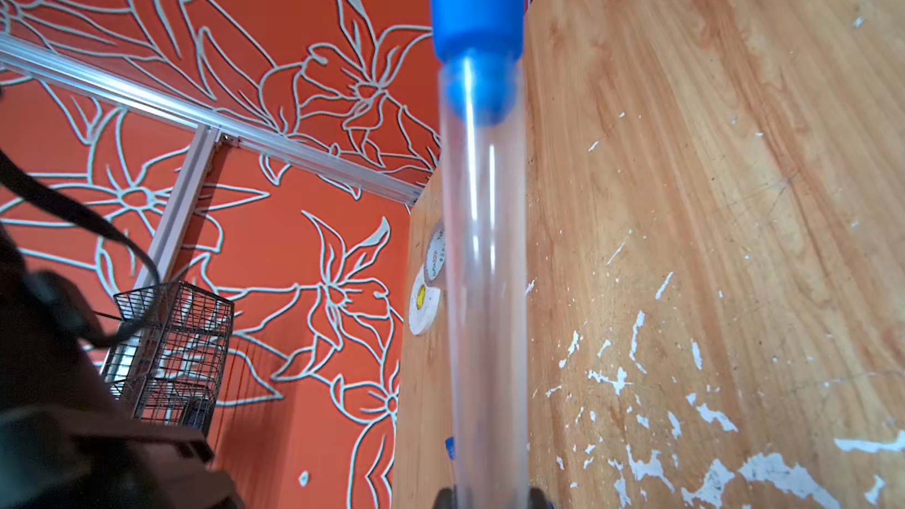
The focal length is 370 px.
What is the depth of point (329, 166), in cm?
80.3
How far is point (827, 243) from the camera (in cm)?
16.8
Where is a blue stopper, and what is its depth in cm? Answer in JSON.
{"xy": [475, 49], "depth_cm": 5.6}
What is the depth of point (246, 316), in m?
0.63
